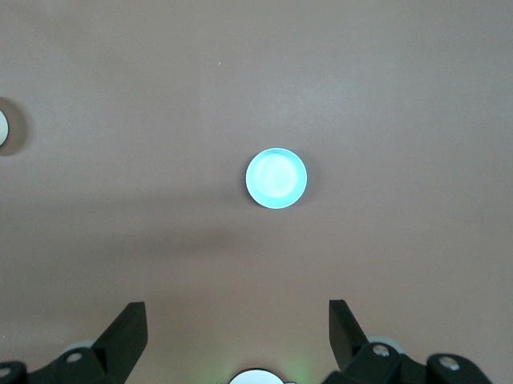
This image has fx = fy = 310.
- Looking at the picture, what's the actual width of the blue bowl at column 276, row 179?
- My estimate is 4.8 inches.
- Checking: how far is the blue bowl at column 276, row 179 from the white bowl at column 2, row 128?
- About 22.0 inches.
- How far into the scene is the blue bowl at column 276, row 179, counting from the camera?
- Maybe 25.1 inches.
